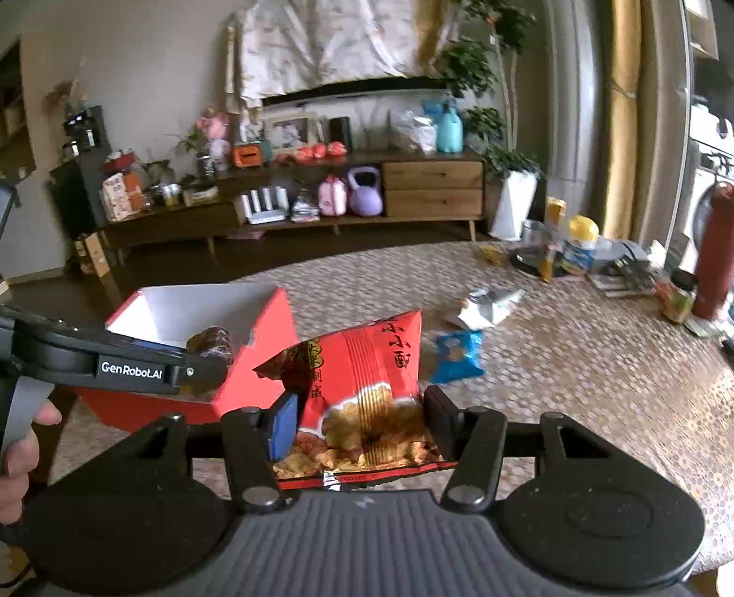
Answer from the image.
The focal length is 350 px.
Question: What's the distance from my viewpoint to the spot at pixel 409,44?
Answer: 1.49 m

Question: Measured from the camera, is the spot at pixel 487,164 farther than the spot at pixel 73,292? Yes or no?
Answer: No

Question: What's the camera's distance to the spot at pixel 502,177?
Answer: 1.59 m

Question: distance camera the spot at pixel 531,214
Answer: 1.84 m

